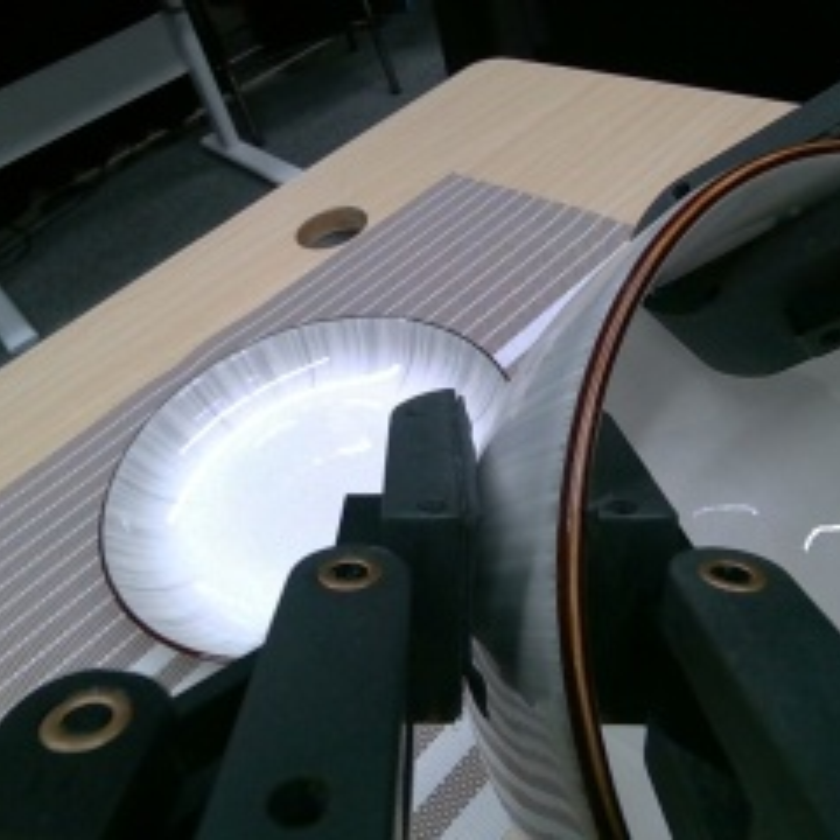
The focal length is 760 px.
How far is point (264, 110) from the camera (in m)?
2.32
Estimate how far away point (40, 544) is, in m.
0.36
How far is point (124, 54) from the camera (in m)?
1.80
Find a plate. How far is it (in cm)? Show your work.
Location: (246, 460)
Opposite edges: (125, 602), (431, 325)
Apparent size = sqrt((431 - 125)^2 + (602 - 325)^2) = 413 px
Physical size: about 17.9 cm
Depth = focal length * physical size / apparent size = 760 * 17.9 / 413 = 32.9 cm
